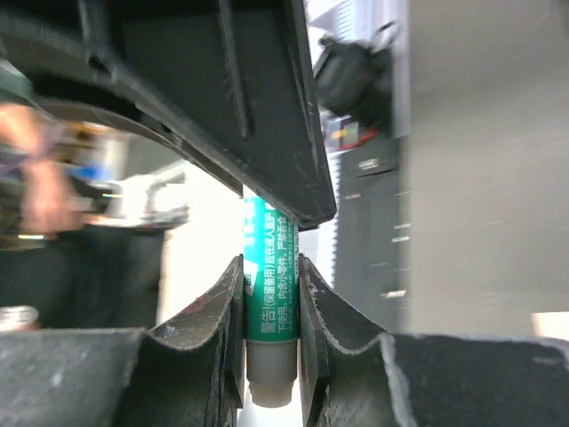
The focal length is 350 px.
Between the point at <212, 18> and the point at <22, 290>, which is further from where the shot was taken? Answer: The point at <22, 290>
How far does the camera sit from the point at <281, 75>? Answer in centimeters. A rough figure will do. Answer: 11 cm
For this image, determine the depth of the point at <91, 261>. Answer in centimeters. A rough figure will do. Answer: 92 cm
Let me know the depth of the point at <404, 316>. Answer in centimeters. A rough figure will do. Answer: 42 cm
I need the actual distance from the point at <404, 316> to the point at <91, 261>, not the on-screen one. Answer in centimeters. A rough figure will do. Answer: 83 cm
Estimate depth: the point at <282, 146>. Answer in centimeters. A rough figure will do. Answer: 11 cm
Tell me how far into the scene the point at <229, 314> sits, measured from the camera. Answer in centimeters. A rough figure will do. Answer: 9 cm
